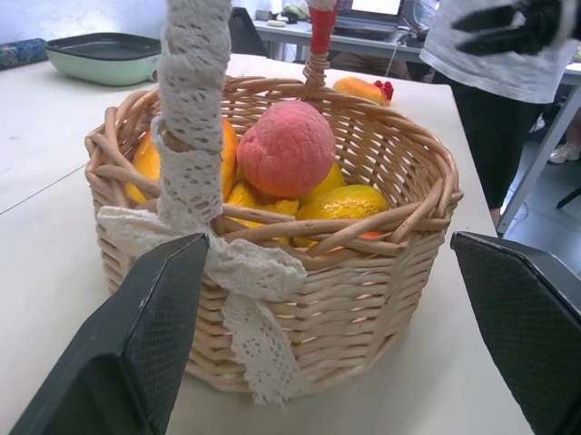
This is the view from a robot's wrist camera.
Are the camera and the basket wall @ (345, 300) less than 10 cm apart? (Y/N) N.
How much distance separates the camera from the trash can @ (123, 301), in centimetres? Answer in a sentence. I can't find the trash can in this picture.
